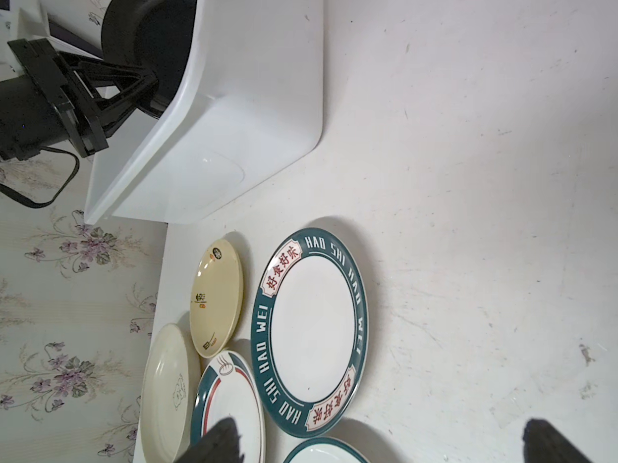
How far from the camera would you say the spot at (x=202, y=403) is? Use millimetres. about 473mm
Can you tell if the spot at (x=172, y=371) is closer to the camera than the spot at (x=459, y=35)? no
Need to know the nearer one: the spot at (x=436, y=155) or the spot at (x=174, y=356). the spot at (x=436, y=155)
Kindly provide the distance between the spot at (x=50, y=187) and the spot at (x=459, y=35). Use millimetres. about 753mm
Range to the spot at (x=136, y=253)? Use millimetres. about 790mm
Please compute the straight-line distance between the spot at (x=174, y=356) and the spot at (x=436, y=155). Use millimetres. about 524mm
